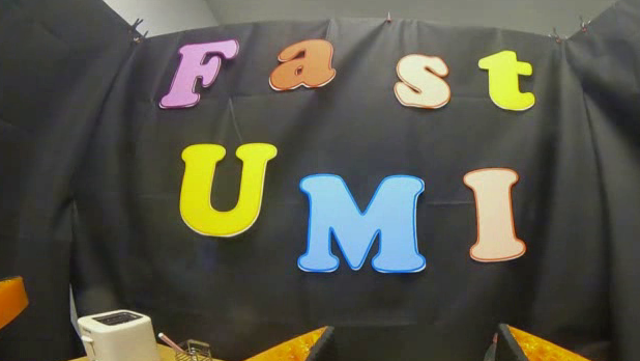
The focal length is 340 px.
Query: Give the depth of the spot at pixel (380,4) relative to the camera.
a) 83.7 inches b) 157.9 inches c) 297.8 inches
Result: a
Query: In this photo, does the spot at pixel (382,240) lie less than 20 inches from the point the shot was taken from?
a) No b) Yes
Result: a
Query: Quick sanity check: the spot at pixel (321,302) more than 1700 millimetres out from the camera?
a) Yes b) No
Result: b
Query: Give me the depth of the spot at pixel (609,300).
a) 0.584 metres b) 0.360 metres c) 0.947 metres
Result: a
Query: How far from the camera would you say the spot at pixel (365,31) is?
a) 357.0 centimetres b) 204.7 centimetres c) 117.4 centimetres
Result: c
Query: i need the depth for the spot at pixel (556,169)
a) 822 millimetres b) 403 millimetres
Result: a
